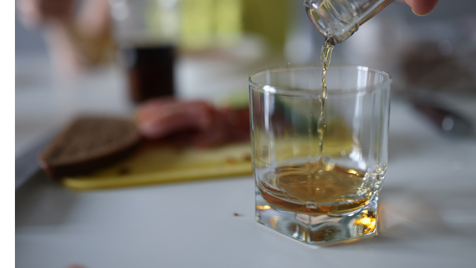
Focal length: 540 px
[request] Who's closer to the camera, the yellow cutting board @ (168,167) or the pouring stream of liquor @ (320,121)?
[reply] The pouring stream of liquor.
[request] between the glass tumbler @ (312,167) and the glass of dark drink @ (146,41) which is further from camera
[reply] the glass of dark drink
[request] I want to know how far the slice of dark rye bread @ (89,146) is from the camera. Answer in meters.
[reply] It's roughly 0.43 m from the lens.
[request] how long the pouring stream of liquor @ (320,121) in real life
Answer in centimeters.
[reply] 10 cm.
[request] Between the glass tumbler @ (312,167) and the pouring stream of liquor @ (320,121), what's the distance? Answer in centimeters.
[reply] Approximately 3 cm.
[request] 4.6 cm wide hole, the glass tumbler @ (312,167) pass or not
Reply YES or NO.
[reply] NO
